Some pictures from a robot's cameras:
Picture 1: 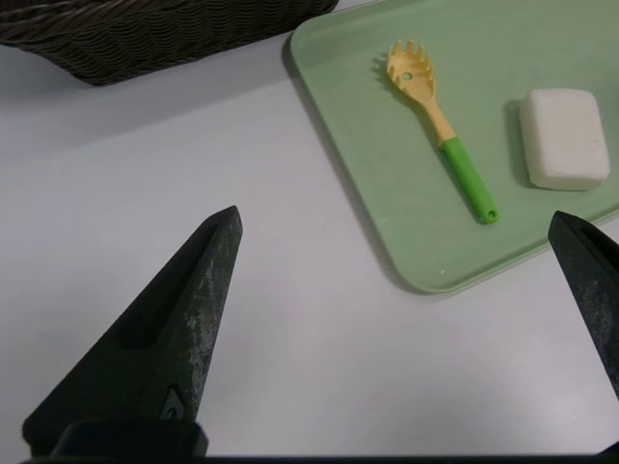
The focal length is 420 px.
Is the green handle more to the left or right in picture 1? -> right
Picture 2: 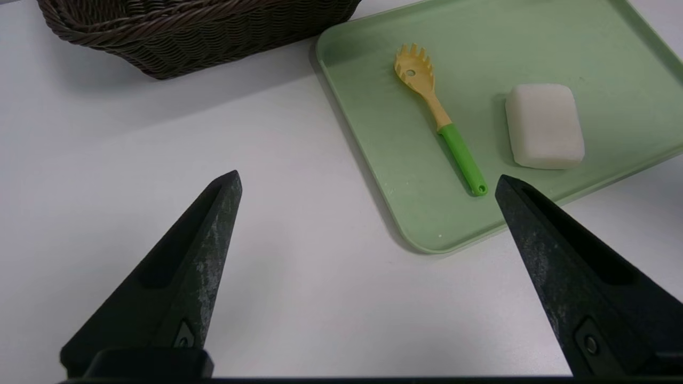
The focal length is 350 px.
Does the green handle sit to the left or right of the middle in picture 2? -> right
